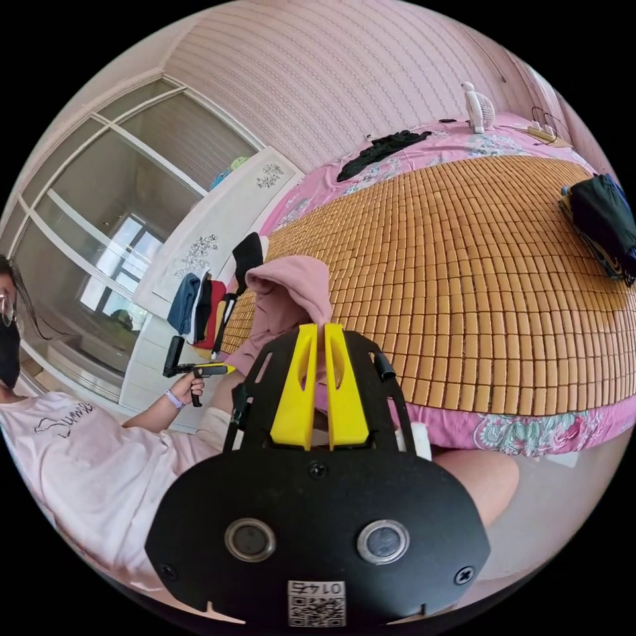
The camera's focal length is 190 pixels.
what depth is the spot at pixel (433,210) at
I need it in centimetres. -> Estimated at 47.1 cm.
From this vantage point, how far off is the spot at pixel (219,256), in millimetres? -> About 1308 mm.
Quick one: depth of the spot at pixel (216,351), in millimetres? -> About 955 mm.
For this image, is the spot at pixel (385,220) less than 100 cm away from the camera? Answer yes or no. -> yes
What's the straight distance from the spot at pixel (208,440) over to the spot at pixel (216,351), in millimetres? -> Estimated: 638 mm.
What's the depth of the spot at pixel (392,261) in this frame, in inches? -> It's about 19.3 in away.
